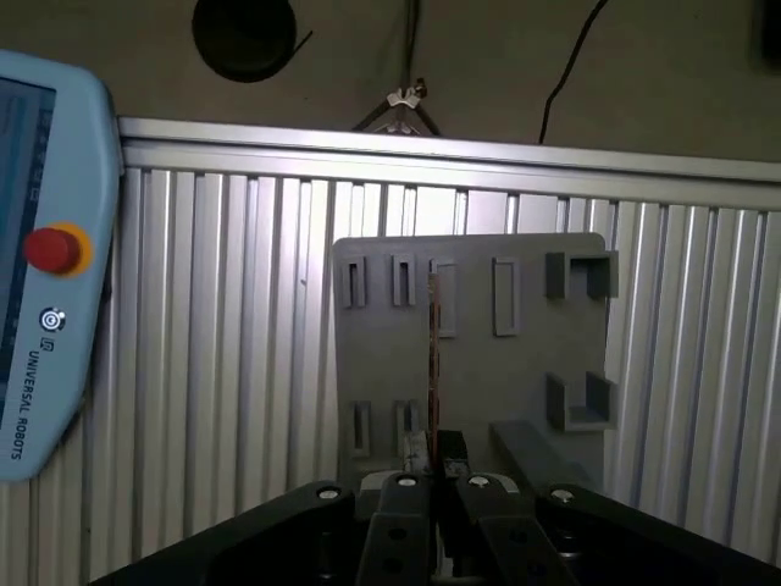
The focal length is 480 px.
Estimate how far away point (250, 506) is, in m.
0.38
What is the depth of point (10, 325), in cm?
33.0
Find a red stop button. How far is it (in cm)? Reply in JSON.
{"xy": [53, 250], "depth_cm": 30.9}
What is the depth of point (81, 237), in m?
0.33
